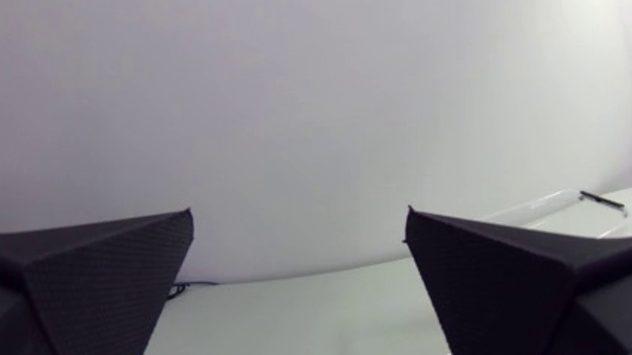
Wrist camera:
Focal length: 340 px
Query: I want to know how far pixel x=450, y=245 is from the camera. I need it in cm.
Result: ~8.2 cm
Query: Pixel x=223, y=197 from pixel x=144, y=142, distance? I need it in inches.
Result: ~9.2 in
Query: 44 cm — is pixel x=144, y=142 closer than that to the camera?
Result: no
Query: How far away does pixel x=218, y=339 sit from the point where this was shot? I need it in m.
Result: ~0.589 m
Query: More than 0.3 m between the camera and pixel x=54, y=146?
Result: yes
